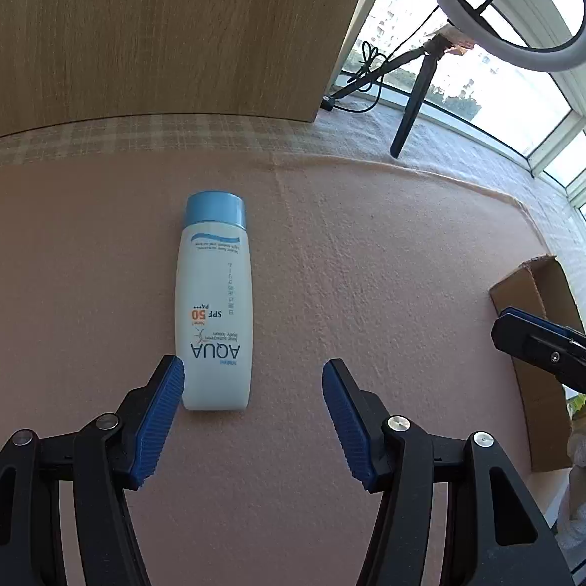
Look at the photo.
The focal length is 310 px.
Where, left or right, would the wooden board at pixel column 113, row 37 be in a left-right mirrored copy of the picture? Answer: Right.
Viewed in portrait after an anticlockwise quarter-turn, does the wooden board at pixel column 113, row 37 lie toward the bottom or top? Answer: Bottom.
